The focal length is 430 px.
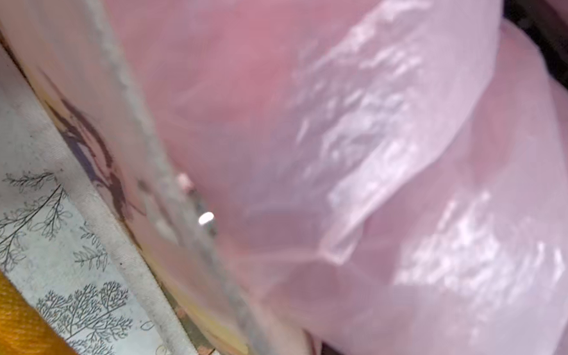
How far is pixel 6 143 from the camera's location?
9.15 inches

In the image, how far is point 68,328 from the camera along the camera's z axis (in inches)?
9.89

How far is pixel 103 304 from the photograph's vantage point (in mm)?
262

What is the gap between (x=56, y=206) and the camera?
0.811 feet

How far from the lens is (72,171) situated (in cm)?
25.1

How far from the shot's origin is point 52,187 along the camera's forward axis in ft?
0.805

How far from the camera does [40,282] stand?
243 millimetres

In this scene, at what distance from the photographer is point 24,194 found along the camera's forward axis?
0.238m

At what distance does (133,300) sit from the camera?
0.892ft
